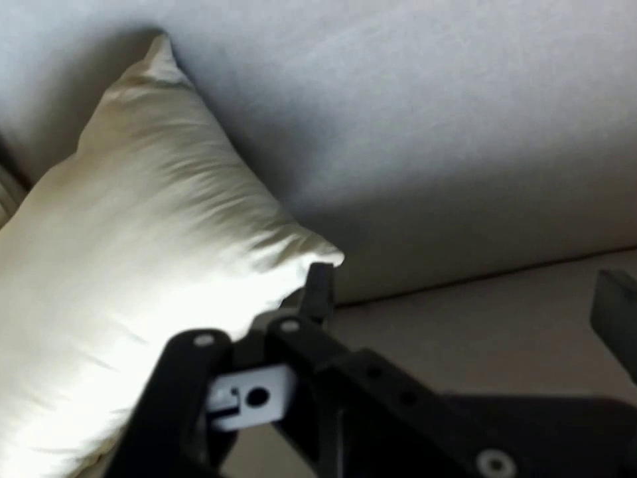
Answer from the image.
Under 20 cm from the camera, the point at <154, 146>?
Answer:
No
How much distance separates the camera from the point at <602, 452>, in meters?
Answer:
~0.078 m
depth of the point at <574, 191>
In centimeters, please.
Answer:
~46.1 cm
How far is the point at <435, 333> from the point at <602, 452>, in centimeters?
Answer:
~41.2 cm
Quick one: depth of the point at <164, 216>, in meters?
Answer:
~0.406 m
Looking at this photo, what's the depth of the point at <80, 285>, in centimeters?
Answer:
~41.6 cm
